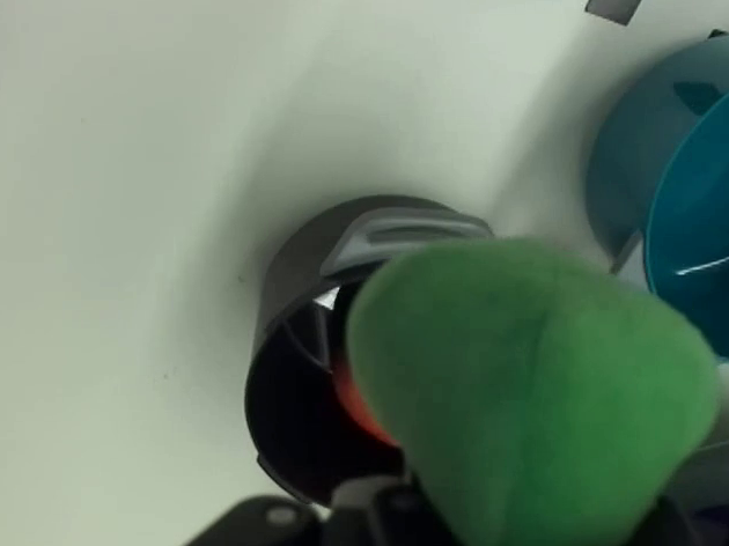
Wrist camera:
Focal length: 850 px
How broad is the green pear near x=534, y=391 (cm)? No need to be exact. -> 5
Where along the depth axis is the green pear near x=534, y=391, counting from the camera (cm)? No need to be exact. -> 12
